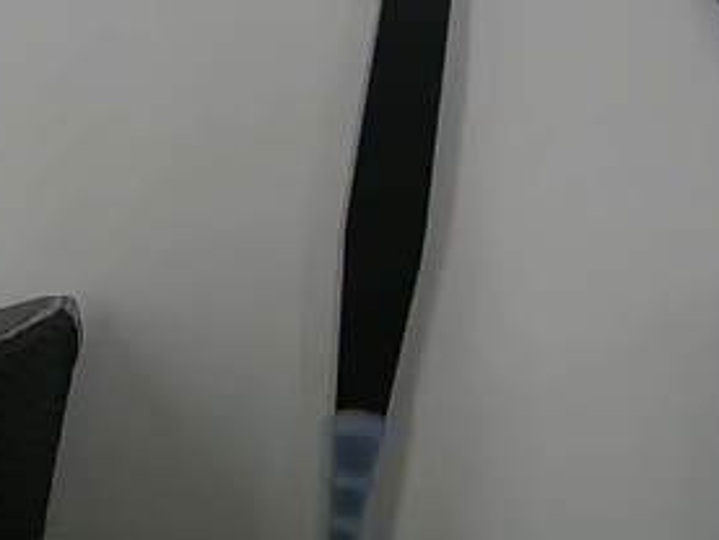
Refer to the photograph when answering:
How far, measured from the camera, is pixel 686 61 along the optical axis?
0.399ft

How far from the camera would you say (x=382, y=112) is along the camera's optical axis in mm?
113

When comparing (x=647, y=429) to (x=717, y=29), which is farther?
(x=717, y=29)

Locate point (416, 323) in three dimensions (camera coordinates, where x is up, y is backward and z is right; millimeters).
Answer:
(-5, -103, 6)

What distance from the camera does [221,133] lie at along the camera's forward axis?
0.376 ft

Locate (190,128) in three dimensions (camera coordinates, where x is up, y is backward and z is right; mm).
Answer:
(16, -115, -19)

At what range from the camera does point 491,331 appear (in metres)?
0.103

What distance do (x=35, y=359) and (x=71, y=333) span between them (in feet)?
0.038

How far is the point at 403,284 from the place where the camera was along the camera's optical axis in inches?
4.05

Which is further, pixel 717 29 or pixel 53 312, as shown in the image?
pixel 717 29

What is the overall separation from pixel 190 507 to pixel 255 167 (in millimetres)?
38

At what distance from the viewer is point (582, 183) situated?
4.36 inches

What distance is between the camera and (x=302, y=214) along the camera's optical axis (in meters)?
0.109

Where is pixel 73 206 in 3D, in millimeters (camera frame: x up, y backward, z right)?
(7, -109, -31)

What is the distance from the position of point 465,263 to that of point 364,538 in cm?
3.0

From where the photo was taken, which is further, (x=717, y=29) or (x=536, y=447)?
(x=717, y=29)

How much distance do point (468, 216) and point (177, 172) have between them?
32 mm

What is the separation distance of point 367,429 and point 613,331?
0.026 metres

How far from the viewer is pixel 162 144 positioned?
0.114 meters

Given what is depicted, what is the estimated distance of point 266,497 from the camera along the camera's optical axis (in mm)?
94
